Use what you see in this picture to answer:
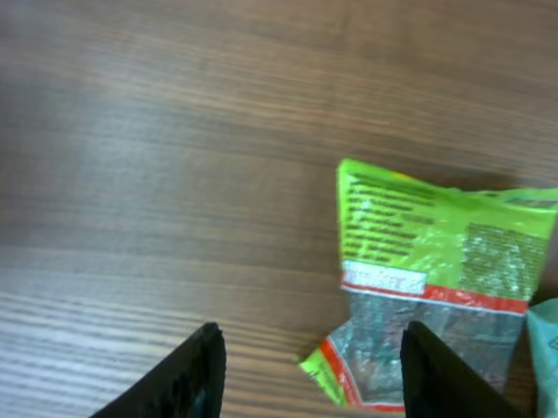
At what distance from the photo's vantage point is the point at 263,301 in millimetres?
235

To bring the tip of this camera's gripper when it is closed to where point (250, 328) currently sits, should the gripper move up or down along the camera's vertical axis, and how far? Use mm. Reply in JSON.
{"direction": "down", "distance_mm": 40}

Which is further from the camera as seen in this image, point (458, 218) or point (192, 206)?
point (192, 206)

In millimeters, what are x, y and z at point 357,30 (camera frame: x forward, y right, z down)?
(218, 46, -105)

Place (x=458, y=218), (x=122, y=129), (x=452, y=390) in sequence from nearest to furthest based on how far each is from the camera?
(x=452, y=390)
(x=458, y=218)
(x=122, y=129)

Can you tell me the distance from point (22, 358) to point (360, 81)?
0.260 metres

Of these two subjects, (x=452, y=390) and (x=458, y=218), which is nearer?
(x=452, y=390)

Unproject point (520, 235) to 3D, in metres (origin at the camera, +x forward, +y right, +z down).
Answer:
(0.207, 0.141, 0.015)

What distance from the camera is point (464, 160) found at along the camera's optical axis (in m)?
0.227

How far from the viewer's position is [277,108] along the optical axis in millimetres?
223

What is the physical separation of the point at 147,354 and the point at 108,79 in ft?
0.537

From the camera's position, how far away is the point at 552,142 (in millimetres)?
226

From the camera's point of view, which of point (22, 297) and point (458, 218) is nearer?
point (458, 218)

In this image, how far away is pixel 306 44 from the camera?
0.717 feet

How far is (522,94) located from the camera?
8.75 inches

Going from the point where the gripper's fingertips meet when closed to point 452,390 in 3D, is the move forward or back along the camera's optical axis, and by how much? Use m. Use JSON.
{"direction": "back", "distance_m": 0.035}

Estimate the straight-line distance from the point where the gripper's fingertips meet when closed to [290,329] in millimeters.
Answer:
148

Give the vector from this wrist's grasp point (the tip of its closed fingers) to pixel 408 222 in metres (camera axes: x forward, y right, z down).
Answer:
(0.105, 0.062, -0.027)

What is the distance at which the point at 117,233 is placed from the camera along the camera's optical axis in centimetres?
23.0

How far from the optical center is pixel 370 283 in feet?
0.647

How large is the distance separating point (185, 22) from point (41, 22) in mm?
76

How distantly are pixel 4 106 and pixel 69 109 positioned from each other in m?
0.034

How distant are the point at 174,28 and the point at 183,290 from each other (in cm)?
15.2

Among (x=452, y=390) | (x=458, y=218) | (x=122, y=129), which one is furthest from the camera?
(x=122, y=129)

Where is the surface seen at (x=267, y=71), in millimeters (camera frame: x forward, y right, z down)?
(220, -6, -80)

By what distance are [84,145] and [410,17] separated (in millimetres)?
204

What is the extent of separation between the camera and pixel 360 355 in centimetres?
20.3
